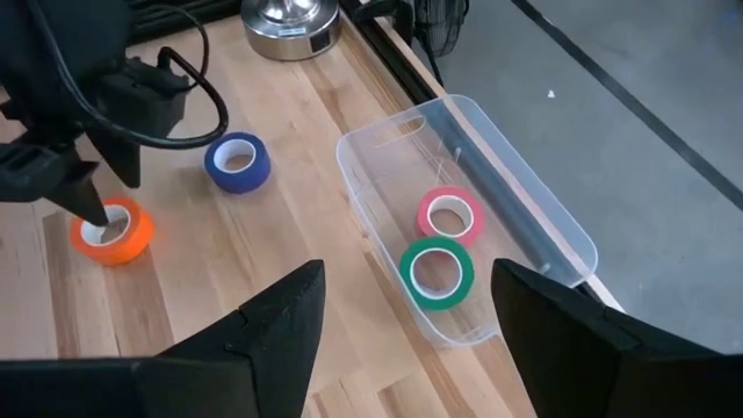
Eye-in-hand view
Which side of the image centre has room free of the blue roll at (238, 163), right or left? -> Right.
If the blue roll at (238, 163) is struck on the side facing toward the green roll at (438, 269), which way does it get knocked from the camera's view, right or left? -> Left.
